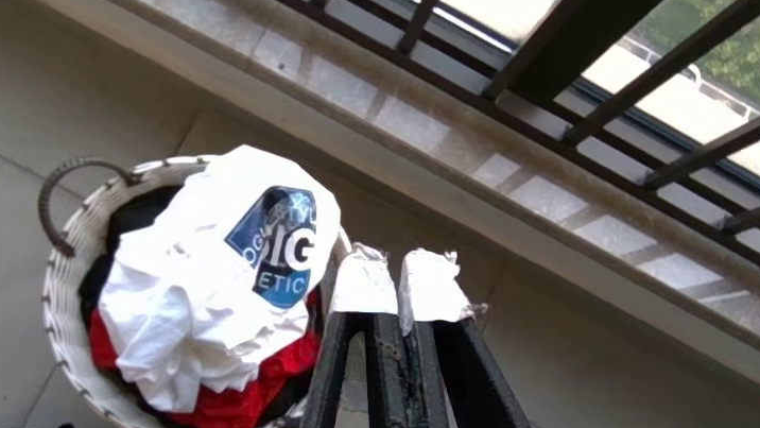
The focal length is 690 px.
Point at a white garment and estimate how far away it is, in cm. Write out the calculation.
Position in the image: (218, 271)
Edge pixels: (120, 369), (320, 185)
Span in the image = √((320 - 120)² + (369 - 185)²) = 272 px
Actual span ≈ 30.9 cm
Depth = focal length · actual span / span in the image = 690 · 30.9 / 272 = 78.4 cm
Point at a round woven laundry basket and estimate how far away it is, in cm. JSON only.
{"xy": [81, 242], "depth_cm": 87.9}
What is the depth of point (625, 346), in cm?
133.1
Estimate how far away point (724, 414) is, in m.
1.343
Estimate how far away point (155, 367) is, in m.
0.756
